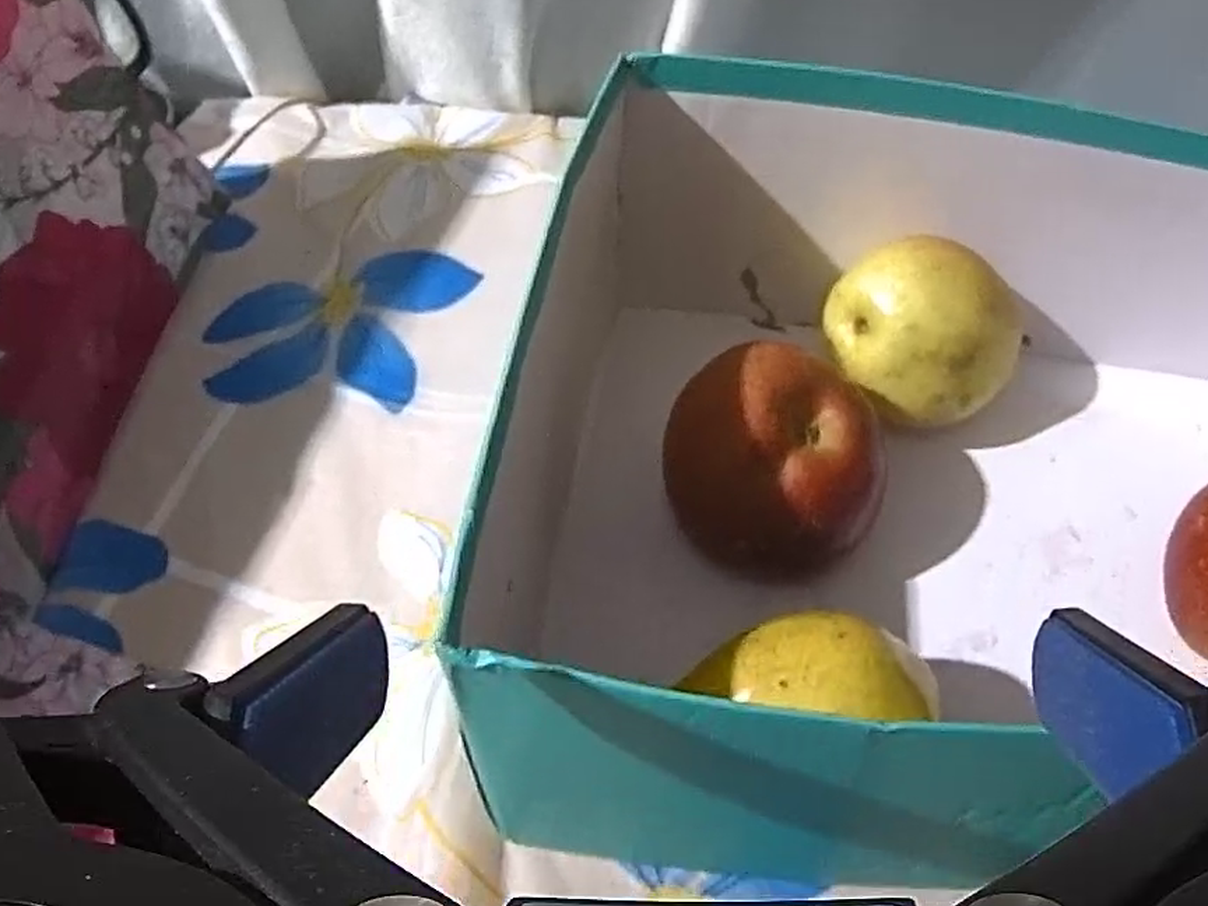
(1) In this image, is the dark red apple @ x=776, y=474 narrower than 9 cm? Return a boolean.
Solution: true
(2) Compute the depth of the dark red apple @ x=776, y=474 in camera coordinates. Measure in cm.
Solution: approx. 28.2 cm
